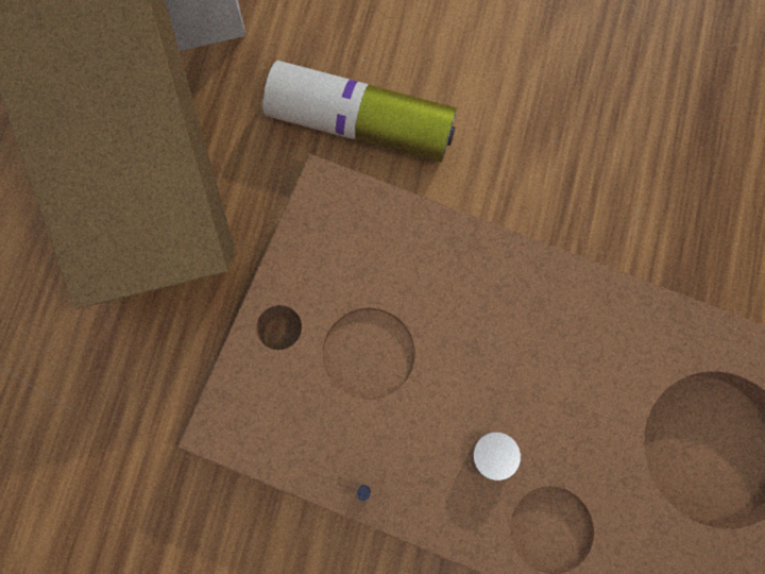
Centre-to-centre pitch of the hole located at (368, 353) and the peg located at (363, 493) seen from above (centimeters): 4.5
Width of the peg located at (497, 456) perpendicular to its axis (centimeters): 1.5
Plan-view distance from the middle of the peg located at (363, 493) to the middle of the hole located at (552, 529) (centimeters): 6.2
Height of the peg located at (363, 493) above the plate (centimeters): 1.6
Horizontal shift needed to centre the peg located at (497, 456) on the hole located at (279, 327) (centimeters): 8.4
